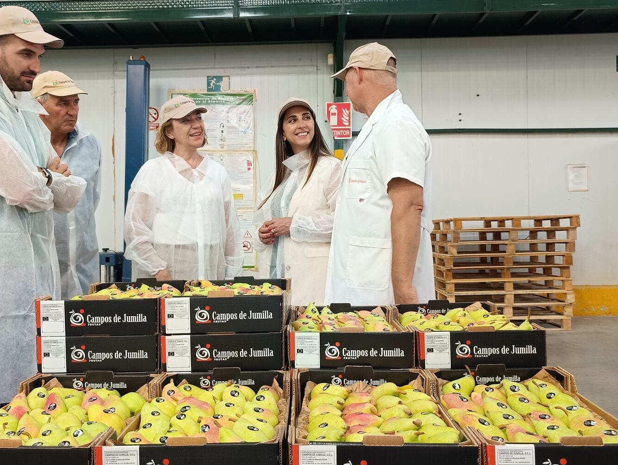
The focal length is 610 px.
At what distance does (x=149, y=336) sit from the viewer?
85.1 inches

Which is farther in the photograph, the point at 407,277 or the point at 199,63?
the point at 199,63

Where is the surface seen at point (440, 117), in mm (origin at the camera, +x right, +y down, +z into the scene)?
(1875, -1644, 8712)

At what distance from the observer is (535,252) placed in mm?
7972

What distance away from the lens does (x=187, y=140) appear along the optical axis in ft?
13.9

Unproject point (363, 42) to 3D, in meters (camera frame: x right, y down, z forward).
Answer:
(0.77, -2.71, 8.62)

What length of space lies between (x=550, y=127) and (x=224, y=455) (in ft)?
27.5

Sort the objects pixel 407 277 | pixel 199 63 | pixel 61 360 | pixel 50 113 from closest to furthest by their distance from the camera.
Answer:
pixel 61 360 < pixel 407 277 < pixel 50 113 < pixel 199 63

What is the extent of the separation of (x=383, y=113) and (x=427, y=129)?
571 centimetres

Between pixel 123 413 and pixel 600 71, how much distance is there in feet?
29.0

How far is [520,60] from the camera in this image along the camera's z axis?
342 inches

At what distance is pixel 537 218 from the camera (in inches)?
310

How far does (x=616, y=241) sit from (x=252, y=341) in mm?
8065

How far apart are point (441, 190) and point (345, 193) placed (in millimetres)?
5749

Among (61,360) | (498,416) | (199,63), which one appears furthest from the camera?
(199,63)

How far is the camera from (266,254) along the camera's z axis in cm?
833

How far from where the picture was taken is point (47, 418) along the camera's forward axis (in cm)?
168

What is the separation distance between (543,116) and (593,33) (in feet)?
4.45

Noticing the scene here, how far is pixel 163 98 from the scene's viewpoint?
848 centimetres

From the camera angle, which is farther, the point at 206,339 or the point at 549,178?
the point at 549,178

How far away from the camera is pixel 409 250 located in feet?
9.73

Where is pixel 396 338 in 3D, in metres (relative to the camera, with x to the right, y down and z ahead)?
(0.30, 0.36, 2.09)

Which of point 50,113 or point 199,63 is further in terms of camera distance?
point 199,63
